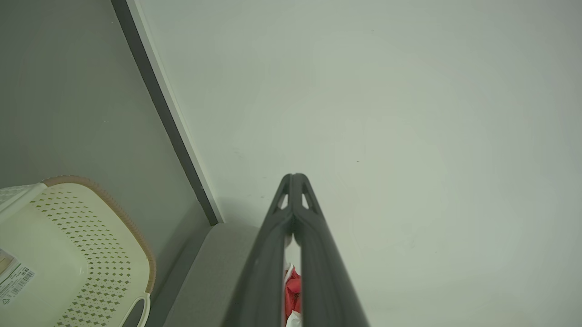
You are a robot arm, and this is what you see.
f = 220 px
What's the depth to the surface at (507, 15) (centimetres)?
It's 41.8 centimetres away.
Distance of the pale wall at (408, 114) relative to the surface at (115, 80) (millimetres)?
Roughly 736 millimetres in a straight line.
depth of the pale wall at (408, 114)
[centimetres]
Close to 56.2 centimetres.
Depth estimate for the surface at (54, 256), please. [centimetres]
Its depth is about 37.6 centimetres.
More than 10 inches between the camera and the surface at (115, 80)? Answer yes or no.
Yes.
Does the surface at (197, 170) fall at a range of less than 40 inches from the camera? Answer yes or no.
Yes.
